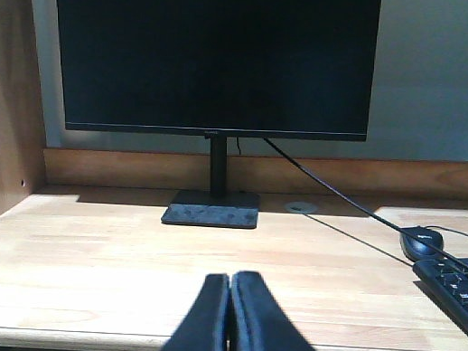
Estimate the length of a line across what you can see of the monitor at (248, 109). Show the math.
Physical size ≈ 53.2 cm
Edges: (64, 109), (369, 109)
Apparent size = 369 − 64 = 305 px
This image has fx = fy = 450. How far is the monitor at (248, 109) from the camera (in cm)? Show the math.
Depth = focal length × physical size ÷ apparent size = 450 × 53.2 ÷ 305 = 78.5 cm
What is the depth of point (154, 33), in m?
0.76
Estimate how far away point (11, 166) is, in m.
0.86
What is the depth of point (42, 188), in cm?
97.1
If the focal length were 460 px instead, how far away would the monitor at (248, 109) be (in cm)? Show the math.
Depth = focal length × physical size ÷ apparent size = 460 × 53.2 ÷ 305 = 80.2 cm
